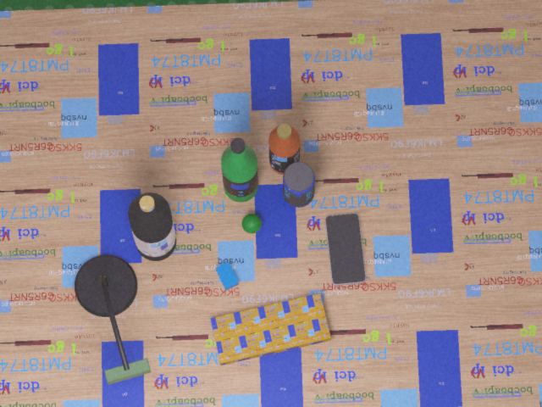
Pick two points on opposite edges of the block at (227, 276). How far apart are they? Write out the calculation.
Real size ≈ 5.3 cm
Endpoints: (221, 264), (232, 286)
Size in the image = √((232 - 221)² + (286 - 264)²) = 25 px
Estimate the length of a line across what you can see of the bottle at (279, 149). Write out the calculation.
Real size ≈ 6.4 cm
Endpoints: (268, 149), (299, 149)
Size in the image = 299 - 268 = 31 px
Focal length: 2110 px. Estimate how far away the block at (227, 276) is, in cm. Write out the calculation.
Distance = focal length × real size / size in the image = 2110 × 5.3 / 25 = 447.3 cm
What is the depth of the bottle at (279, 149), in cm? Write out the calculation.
Distance = focal length × real size / size in the image = 2110 × 6.4 / 31 = 435.6 cm
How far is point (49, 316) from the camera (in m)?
4.511
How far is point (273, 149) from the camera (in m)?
4.450
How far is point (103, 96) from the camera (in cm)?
464.3
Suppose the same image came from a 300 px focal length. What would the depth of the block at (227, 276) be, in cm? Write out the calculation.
Distance = focal length × real size / size in the image = 300 × 5.3 / 25 = 63.6 cm
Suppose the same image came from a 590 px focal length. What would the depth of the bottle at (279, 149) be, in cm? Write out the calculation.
Distance = focal length × real size / size in the image = 590 × 6.4 / 31 = 121.8 cm
